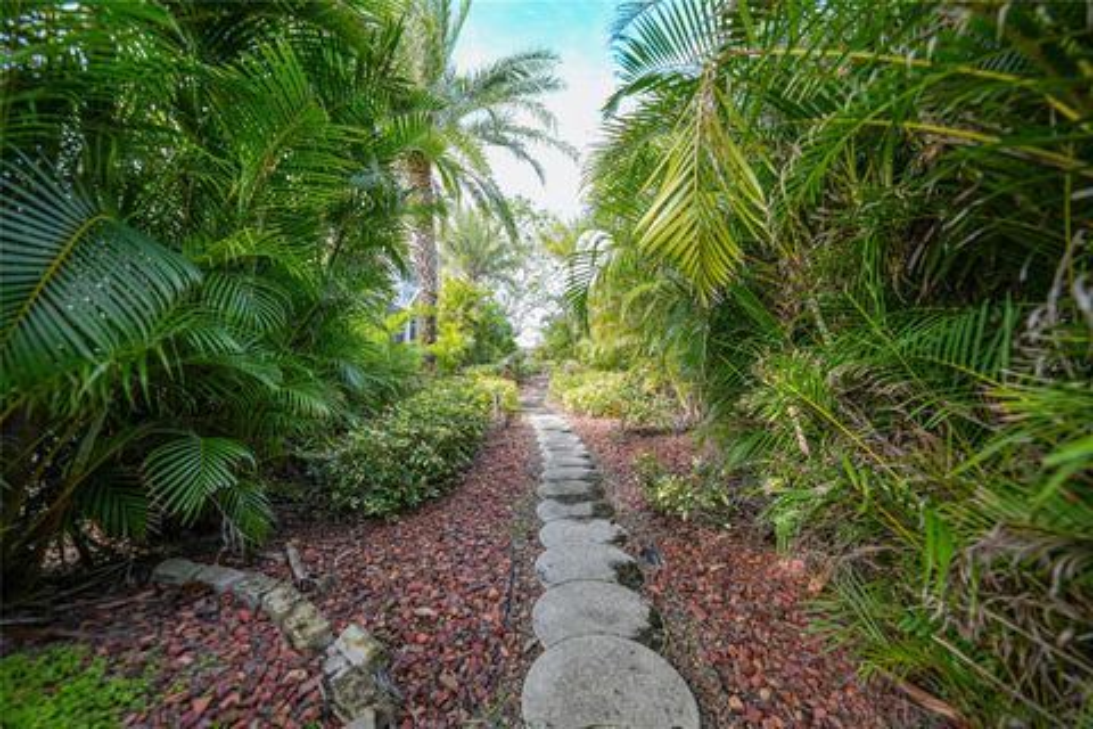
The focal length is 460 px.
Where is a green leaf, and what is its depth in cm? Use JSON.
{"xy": [194, 472], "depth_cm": 221.6}
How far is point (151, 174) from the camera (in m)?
2.181
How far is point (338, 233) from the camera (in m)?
3.222
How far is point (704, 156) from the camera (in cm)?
182.8
